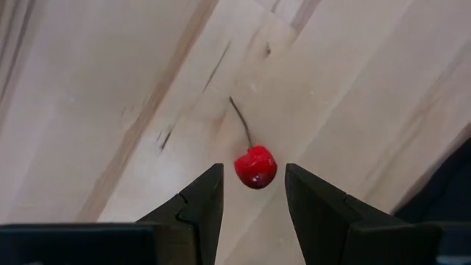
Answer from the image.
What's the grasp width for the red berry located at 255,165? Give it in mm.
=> Around 21 millimetres across.
